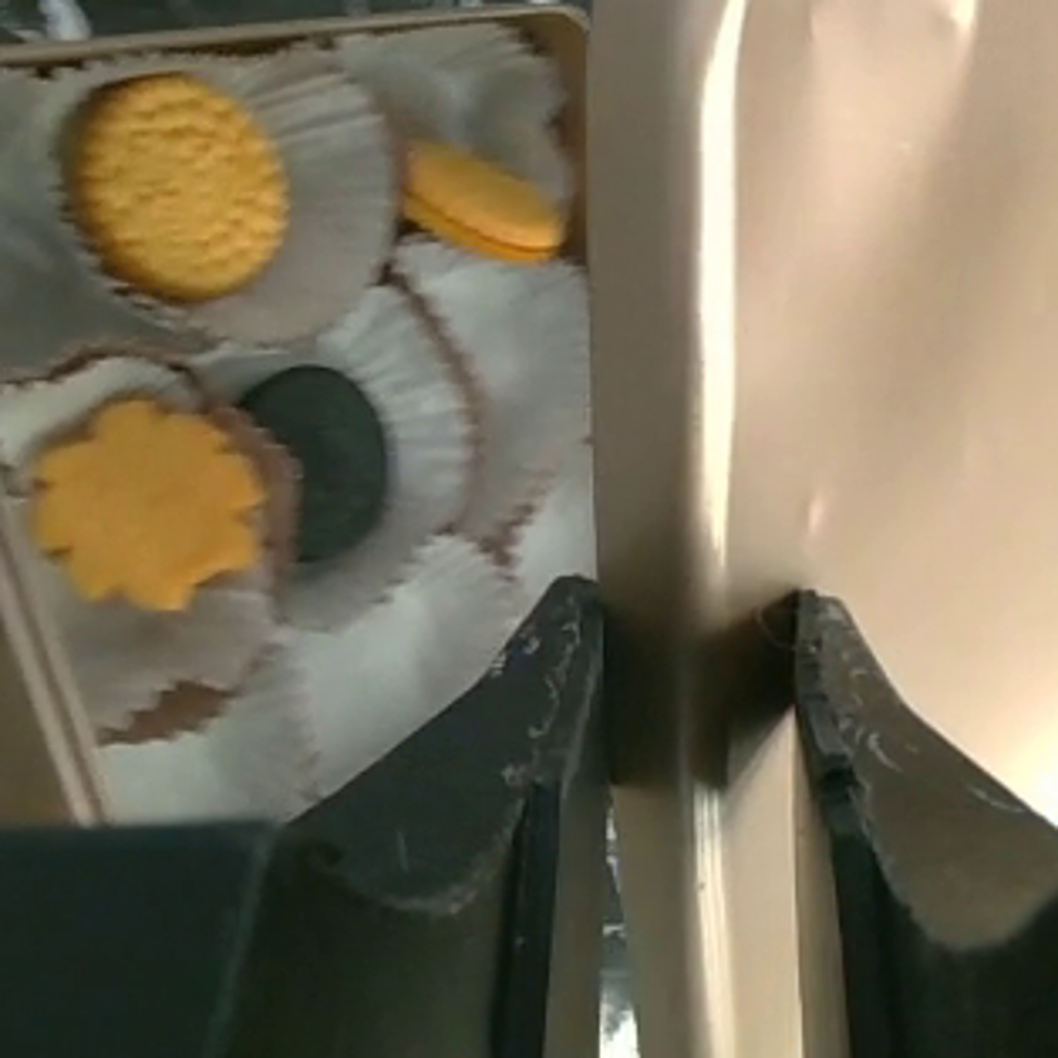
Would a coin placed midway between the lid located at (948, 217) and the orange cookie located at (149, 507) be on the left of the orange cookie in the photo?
no
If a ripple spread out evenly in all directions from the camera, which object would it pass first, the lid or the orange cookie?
the lid
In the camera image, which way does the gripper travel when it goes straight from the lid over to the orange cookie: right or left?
left
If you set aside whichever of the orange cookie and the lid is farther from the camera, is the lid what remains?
yes
